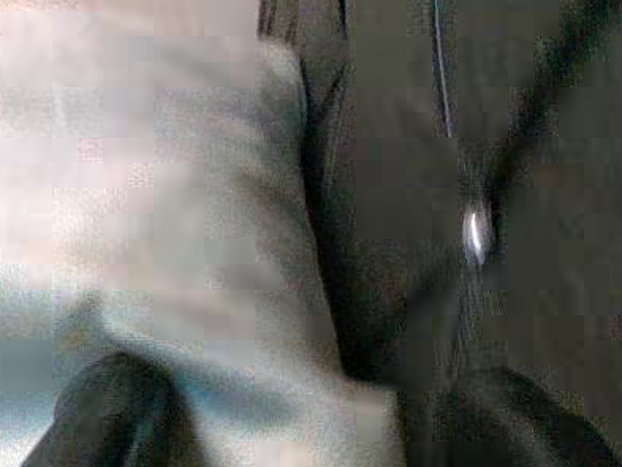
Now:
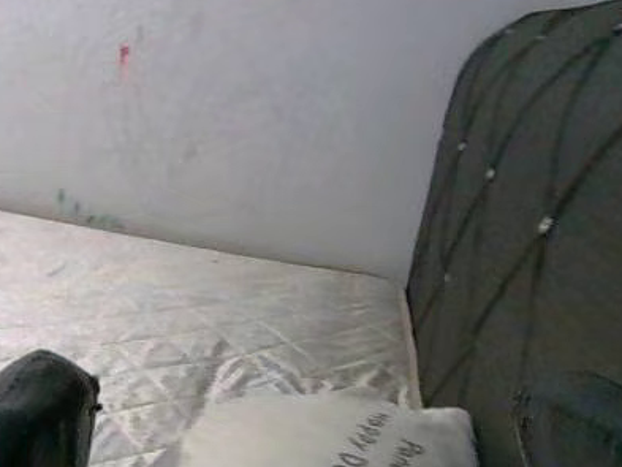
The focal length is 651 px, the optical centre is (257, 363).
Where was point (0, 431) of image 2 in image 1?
on the gripper
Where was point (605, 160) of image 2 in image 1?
out of view
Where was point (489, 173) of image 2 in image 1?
out of view
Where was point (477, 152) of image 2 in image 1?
out of view
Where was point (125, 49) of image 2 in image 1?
out of view
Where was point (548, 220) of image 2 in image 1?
out of view
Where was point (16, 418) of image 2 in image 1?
on the gripper
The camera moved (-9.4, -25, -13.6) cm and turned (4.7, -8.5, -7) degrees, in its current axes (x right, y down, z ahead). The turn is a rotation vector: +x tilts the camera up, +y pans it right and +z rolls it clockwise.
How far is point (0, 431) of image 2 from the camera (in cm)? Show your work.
Same point in image 1: it moves with the camera, so can't triangulate
Depth by eye ≈ 7.3 cm
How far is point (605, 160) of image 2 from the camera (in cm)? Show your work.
Same point in image 1: out of view, so can't triangulate
Depth by eye ≈ 49.0 cm
